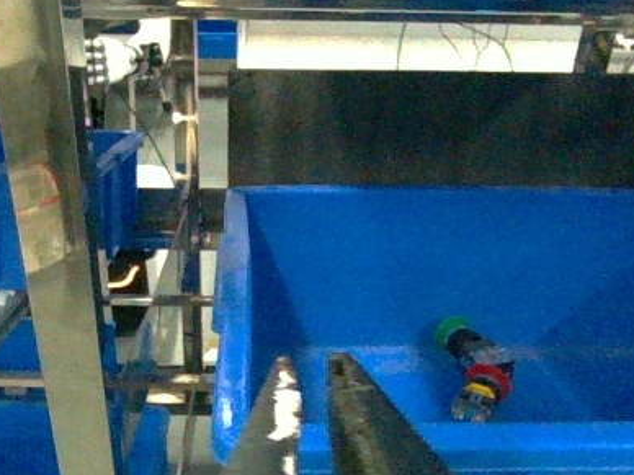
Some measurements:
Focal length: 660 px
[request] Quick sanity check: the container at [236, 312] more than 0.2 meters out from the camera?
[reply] Yes.
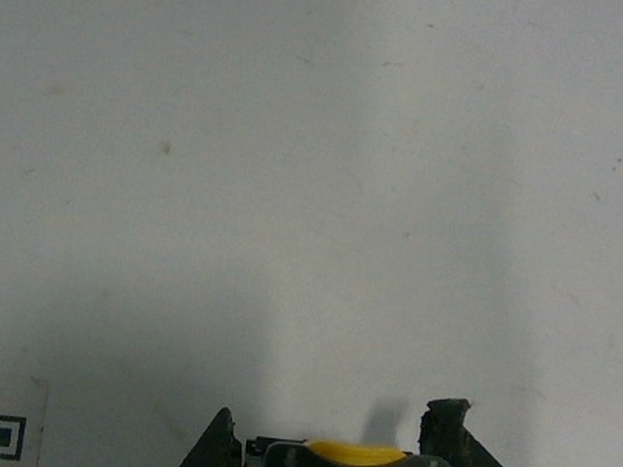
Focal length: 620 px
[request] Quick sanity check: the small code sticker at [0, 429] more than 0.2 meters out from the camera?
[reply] No.
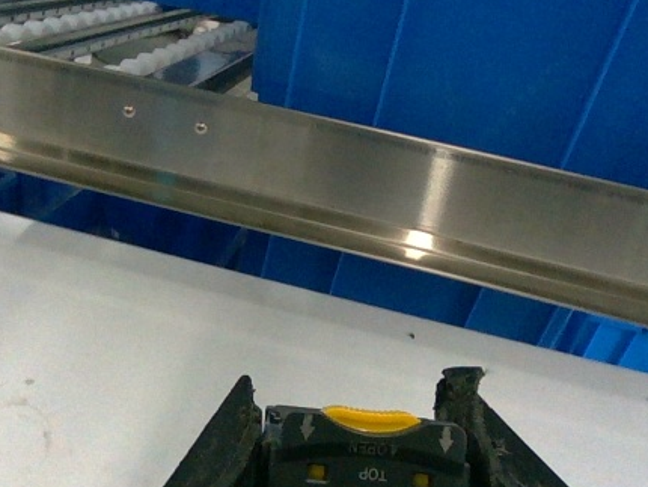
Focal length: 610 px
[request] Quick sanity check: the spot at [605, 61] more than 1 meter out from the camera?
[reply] No.
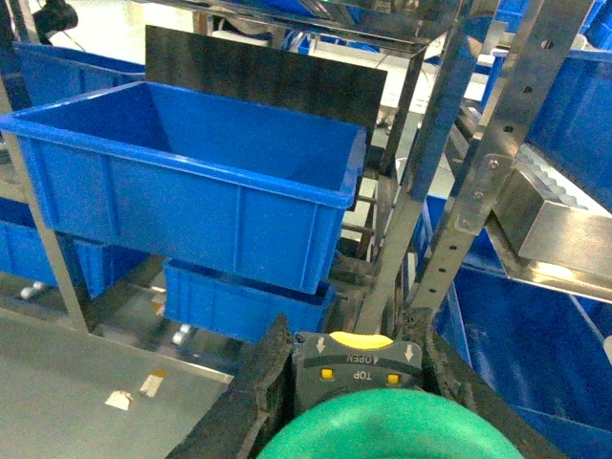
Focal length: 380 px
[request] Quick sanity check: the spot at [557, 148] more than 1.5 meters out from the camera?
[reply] No.
